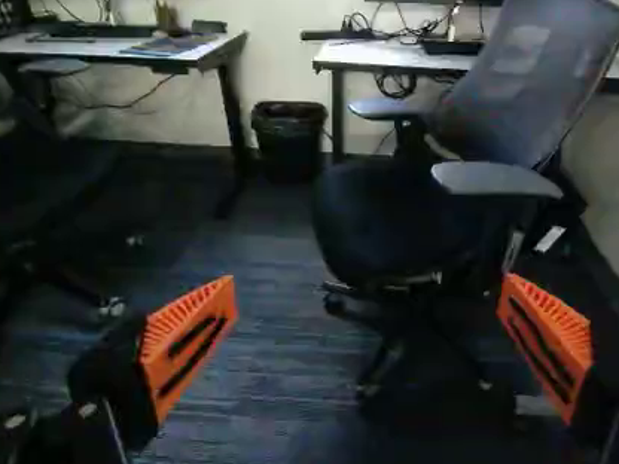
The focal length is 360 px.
I'm trying to tell which is farther from the camera, the surface at <573, 6> or the surface at <85, 332>.
Measured from the camera, the farther of the surface at <573, 6> and the surface at <85, 332> is the surface at <85, 332>.
Which is the more faraway one, the surface at <130, 60> or the office chair at <534, 76>?
Comparing how far the surface at <130, 60> and the office chair at <534, 76> are from the camera, the farther is the surface at <130, 60>.
Which is further into the scene, the surface at <106, 3> or the surface at <610, 189>?
Between the surface at <106, 3> and the surface at <610, 189>, the object deeper in the scene is the surface at <106, 3>.
Give me the direct distance from the surface at <610, 189> to the office chair at <534, 76>.
The distance of the surface at <610, 189> from the office chair at <534, 76> is about 0.97 m.
In this image, which is closer: the surface at <69, 152> or the surface at <356, 173>?
Out of the surface at <69, 152> and the surface at <356, 173>, closest to the camera is the surface at <356, 173>.
how far the surface at <356, 173> from the surface at <69, 152>
The distance separating the surface at <356, 173> and the surface at <69, 152> is roughly 0.94 m.
